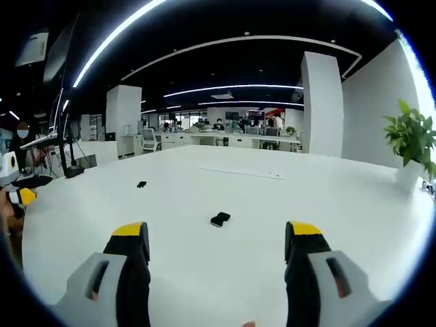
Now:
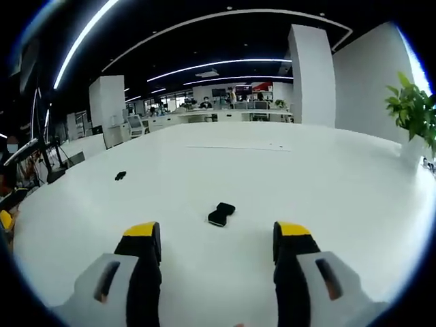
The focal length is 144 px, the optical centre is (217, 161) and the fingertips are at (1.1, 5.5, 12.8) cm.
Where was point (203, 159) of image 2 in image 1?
[210, 181]
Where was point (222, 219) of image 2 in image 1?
[220, 222]
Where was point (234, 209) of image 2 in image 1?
[229, 217]
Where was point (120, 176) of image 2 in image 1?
[142, 185]
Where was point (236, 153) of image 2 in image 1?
[238, 179]
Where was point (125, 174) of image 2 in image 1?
[145, 183]
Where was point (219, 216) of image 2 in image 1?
[218, 220]
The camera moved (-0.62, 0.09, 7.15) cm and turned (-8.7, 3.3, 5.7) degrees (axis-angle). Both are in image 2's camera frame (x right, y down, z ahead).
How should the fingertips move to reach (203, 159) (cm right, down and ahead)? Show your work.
Same point in image 1: (210, 181)
Lens distortion: small
With the camera's turn undone = (210, 181) rotated by (8.7, -3.3, -5.7) degrees = (203, 160)
Disparity in y = 160 - 159 = 1 px, too small to triangulate
Depth by eye ≈ 32.2 cm
Right of the camera ≈ -3.3 cm
Down from the camera ≈ -0.5 cm
From the fingertips = (right, down, depth) - fingertips = (-3.3, -0.5, 32.2) - (1.1, 5.5, 12.8) = (-4.4, -6.0, 19.4) cm
Between the fingers? no
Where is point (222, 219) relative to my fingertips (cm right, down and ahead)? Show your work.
Same point in image 1: (220, 222)
Lens distortion: too large to triangulate
Depth by eye ≈ 14.1 cm
Right of the camera ≈ 0.5 cm
Down from the camera ≈ 6.0 cm
From the fingertips = (right, down, depth) - fingertips = (0.5, 6.0, 14.1) - (1.1, 5.5, 12.8) = (-0.6, 0.5, 1.3) cm
Between the fingers? maybe
